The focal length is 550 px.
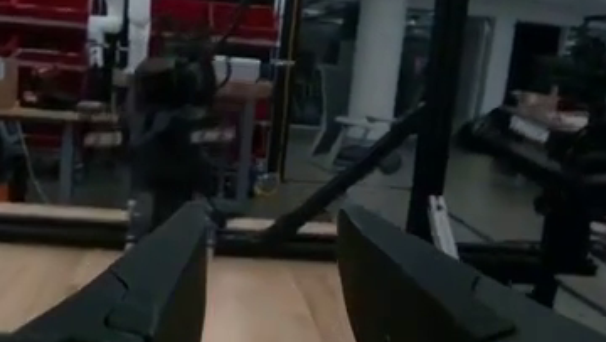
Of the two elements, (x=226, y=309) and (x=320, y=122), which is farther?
(x=320, y=122)

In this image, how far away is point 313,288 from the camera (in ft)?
2.350

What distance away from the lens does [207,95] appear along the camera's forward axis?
2.012 feet

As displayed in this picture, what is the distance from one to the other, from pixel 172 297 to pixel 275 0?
4.687m

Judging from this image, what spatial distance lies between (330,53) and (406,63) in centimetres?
69.0

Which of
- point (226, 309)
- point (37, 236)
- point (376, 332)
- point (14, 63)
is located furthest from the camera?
point (14, 63)

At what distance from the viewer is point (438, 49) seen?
2.486 ft

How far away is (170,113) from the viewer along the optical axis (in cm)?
57.4

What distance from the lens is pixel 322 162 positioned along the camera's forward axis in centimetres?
460.4

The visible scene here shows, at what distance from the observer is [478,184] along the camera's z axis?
16.857 ft

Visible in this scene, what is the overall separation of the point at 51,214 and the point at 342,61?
164.87 inches

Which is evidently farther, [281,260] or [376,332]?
[281,260]

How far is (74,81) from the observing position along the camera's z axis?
3.330 metres

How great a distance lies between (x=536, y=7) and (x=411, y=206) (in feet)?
15.860

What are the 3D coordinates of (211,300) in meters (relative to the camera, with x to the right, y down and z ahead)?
(-0.109, 0.151, 0.639)

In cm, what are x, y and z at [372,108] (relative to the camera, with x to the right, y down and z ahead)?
(59.3, -54.9, 485.3)

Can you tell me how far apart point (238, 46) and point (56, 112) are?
1631mm

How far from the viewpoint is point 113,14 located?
9.059 feet

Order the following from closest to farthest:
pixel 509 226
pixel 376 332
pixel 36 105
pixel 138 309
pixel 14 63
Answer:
pixel 138 309 < pixel 376 332 < pixel 14 63 < pixel 36 105 < pixel 509 226

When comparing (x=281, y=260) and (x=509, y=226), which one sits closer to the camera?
(x=281, y=260)

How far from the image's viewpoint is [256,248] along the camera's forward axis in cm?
80.6

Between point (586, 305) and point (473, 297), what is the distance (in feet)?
11.429

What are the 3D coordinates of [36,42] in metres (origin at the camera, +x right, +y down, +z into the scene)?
(-2.090, -1.001, 3.995)
